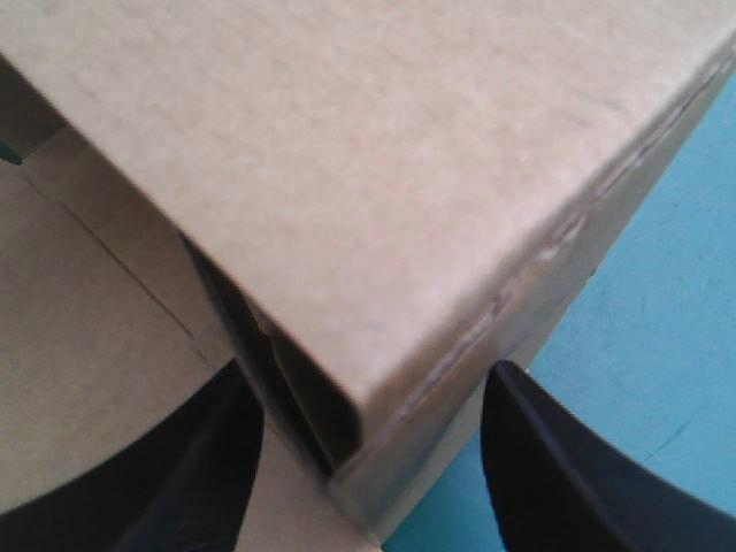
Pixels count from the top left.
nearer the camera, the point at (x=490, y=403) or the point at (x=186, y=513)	point at (x=186, y=513)
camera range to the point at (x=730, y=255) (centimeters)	26.5
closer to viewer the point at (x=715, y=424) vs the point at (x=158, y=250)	point at (x=715, y=424)
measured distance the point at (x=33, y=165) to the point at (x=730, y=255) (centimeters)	36.0
